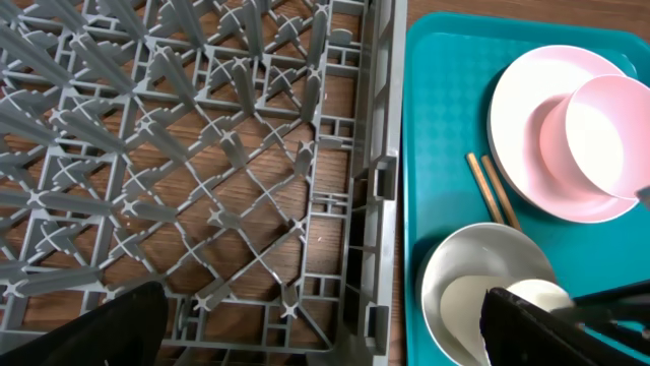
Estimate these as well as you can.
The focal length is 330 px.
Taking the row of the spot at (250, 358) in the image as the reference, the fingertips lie above it.
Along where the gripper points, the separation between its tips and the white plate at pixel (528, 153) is 24.4 centimetres.
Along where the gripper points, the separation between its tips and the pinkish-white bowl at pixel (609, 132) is 27.0 centimetres.
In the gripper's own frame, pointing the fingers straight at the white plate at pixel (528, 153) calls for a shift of 20.7 centimetres right and 4.6 centimetres down.
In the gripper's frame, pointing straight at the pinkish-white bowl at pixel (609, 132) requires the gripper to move down.
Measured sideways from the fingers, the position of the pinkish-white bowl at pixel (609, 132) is 30.6 centimetres right.
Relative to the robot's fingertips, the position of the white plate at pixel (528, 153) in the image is higher.
